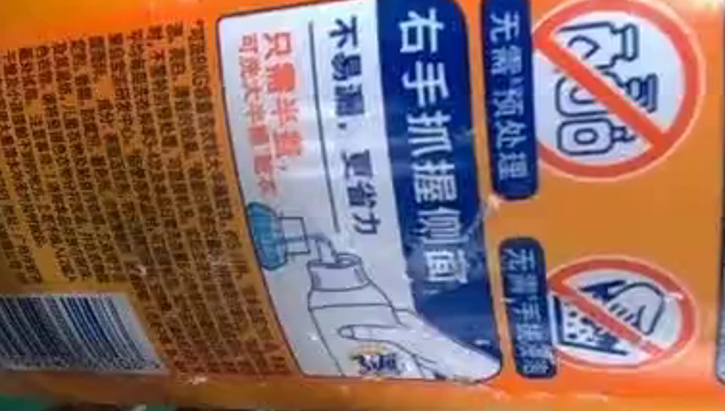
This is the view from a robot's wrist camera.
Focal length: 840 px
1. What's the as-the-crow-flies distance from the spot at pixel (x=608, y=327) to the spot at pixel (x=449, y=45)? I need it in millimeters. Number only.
36
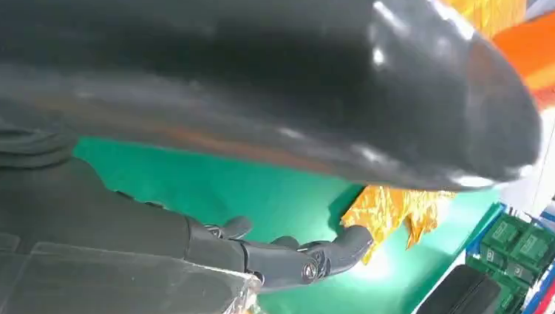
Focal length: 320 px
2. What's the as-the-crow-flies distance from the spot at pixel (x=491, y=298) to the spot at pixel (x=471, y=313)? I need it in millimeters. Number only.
62
